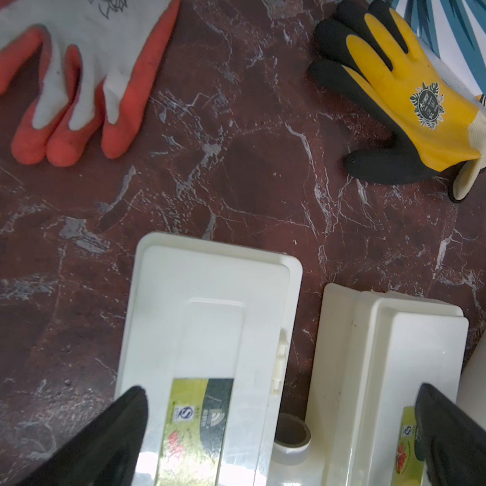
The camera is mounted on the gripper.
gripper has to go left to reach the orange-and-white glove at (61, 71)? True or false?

True

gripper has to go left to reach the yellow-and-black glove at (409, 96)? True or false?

False

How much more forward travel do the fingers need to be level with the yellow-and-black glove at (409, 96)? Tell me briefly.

Looks like 0.226 m.

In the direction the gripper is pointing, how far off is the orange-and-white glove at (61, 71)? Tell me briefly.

About 0.129 m.

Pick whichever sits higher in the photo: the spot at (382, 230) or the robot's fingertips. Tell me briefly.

The spot at (382, 230) is higher in the photo.

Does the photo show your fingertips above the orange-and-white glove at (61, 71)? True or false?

False.

